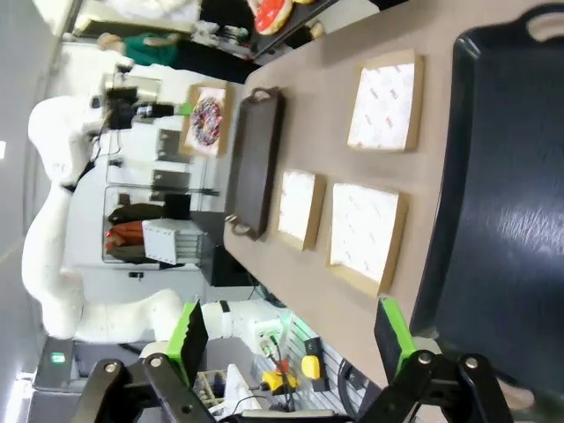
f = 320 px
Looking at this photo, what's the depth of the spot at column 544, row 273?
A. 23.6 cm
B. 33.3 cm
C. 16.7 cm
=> A
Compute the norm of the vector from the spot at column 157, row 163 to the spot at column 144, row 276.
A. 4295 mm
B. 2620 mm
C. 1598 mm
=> C
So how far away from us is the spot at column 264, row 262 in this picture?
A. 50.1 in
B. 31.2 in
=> B
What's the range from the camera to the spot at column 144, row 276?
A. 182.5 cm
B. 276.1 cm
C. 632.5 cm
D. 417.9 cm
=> D
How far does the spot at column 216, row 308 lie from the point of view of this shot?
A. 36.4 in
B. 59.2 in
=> A
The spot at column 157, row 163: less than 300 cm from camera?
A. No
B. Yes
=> A
